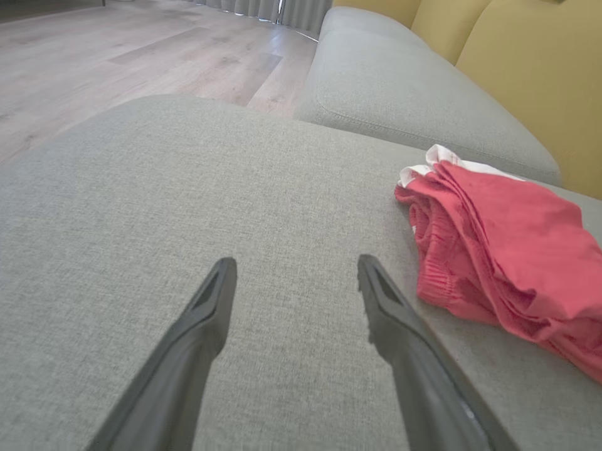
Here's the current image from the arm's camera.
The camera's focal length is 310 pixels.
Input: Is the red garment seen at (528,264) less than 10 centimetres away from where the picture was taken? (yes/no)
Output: no
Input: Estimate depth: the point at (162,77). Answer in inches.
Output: 56.3 inches
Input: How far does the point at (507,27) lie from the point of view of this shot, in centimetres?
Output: 106.4 centimetres
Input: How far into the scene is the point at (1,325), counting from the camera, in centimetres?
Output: 14.5 centimetres
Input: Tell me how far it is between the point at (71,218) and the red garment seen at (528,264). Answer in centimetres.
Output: 29.1 centimetres
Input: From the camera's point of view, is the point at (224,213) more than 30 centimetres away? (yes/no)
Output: no
